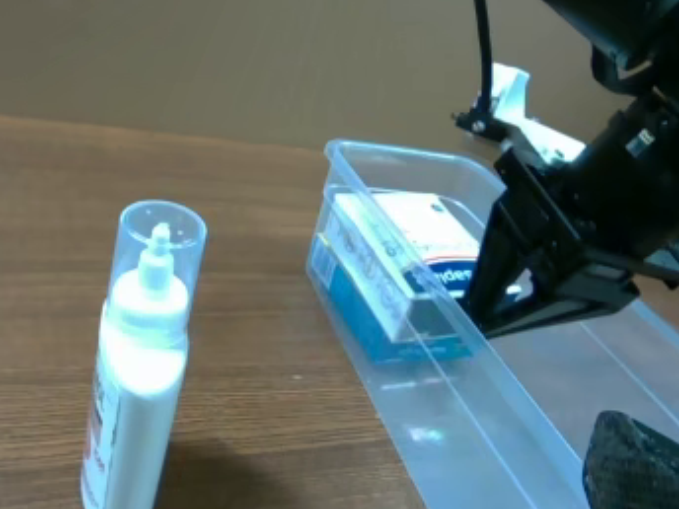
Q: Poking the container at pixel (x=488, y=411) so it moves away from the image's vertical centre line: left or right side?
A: Left.
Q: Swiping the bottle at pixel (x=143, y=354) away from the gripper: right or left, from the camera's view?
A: Left.
